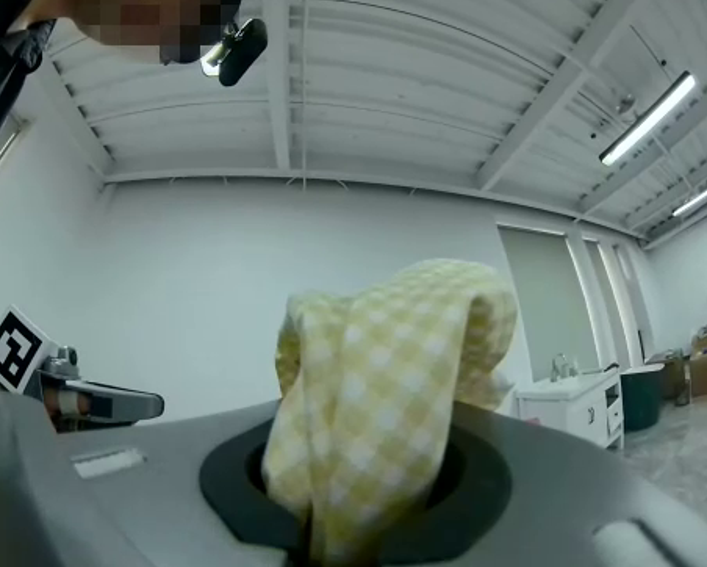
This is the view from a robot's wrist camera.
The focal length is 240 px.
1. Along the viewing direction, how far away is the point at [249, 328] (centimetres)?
It's 156.4 centimetres away.
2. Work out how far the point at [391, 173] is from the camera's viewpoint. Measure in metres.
I'd say 1.958 metres.
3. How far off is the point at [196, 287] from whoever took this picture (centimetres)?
That's 161.4 centimetres.
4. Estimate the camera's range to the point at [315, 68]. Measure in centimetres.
About 119.3 centimetres from the camera.
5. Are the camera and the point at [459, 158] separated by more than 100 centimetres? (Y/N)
Y
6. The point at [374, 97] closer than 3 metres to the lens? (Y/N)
Y
